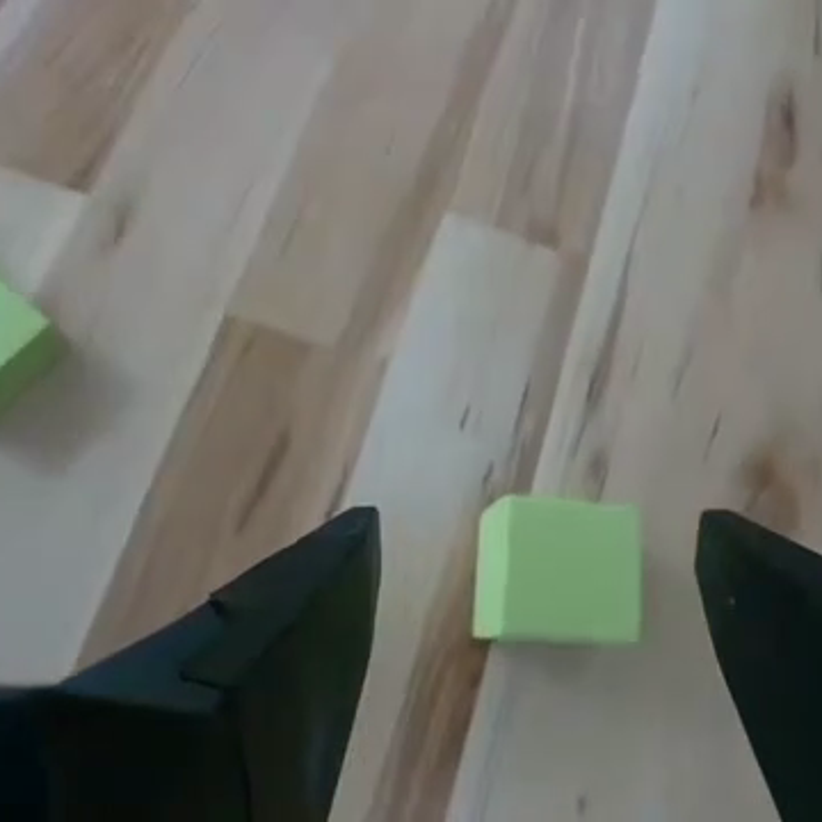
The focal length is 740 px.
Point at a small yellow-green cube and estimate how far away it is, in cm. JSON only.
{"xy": [558, 569], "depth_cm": 15.5}
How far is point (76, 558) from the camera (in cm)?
16.2
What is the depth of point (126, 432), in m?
0.171
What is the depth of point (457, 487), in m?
0.183
